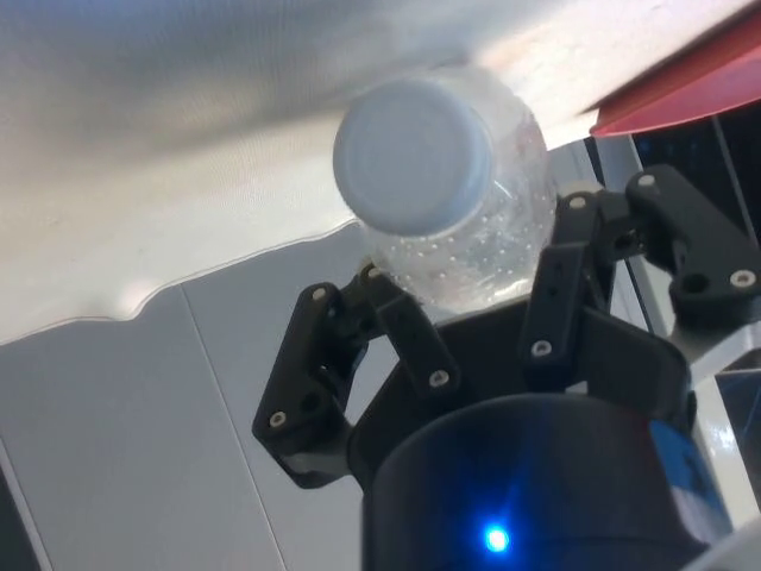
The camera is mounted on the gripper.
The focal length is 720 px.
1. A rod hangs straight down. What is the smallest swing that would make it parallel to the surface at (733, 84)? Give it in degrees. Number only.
29
